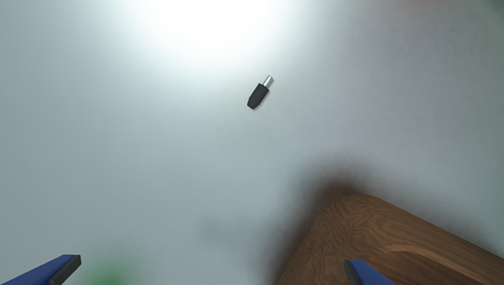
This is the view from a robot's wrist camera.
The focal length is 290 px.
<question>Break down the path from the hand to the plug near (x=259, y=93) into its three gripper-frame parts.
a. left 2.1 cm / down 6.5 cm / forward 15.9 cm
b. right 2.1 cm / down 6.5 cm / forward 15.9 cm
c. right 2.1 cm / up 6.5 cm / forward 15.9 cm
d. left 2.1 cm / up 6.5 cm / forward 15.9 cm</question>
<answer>c</answer>
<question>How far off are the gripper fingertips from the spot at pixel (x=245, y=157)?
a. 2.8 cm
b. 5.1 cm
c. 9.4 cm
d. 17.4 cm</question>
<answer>d</answer>
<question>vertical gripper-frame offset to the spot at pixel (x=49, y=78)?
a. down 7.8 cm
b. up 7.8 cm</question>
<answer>b</answer>
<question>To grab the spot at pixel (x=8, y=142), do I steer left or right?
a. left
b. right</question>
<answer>a</answer>
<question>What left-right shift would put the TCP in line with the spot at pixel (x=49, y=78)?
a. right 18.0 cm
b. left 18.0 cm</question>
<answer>b</answer>
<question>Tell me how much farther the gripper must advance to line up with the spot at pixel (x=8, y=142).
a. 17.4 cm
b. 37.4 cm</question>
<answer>a</answer>
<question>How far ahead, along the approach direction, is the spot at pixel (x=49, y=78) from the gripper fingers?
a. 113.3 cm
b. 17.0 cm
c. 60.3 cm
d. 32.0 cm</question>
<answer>b</answer>
